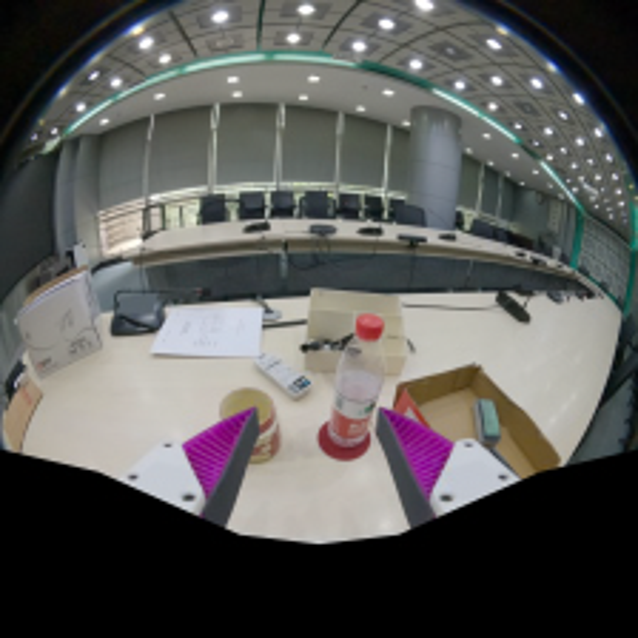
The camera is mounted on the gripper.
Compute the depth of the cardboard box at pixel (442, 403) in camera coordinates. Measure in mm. The camera is 453 mm from the cardboard box at pixel (442, 403).
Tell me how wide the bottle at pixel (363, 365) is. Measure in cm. 5.4 cm, roughly.
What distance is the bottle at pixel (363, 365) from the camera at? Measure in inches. I'd estimate 10.6 in.
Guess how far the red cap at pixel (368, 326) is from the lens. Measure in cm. The camera is 25.5 cm from the red cap at pixel (368, 326).
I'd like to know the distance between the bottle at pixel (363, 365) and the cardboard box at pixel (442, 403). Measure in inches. About 12.0 in.
